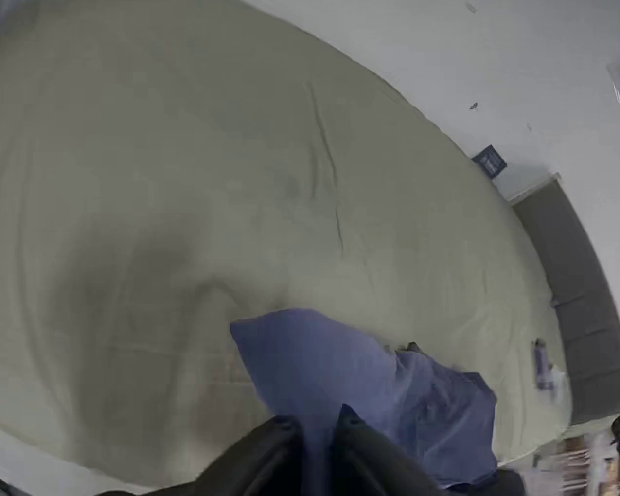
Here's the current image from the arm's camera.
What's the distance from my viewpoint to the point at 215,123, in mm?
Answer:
Approx. 311 mm
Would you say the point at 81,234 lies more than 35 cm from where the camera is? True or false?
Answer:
False
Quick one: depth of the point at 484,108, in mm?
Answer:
Approx. 951 mm
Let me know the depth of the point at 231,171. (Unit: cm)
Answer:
Approx. 28.9 cm
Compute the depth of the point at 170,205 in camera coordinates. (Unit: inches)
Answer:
Approx. 9.3 in
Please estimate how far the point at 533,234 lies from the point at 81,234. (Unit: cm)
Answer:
Approx. 151.3 cm
